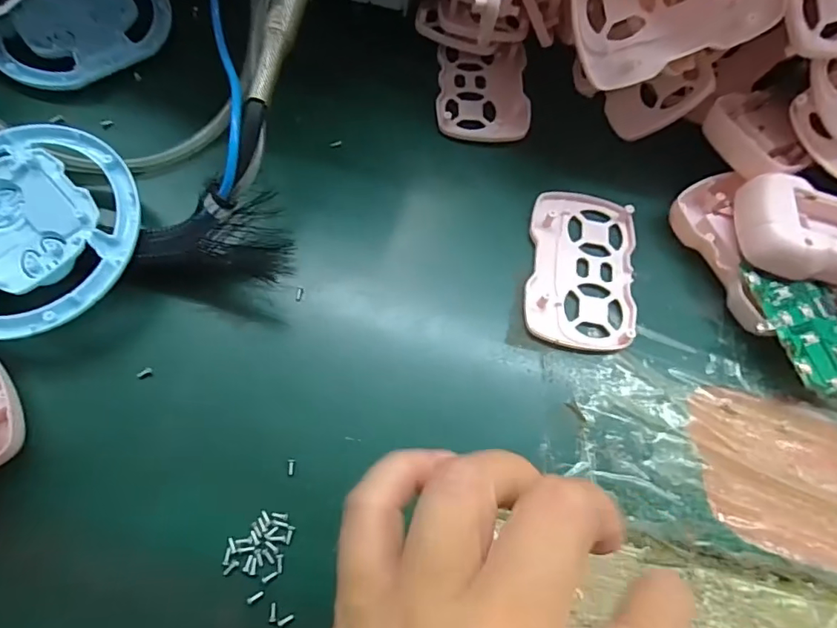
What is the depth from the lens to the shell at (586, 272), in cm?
26.5
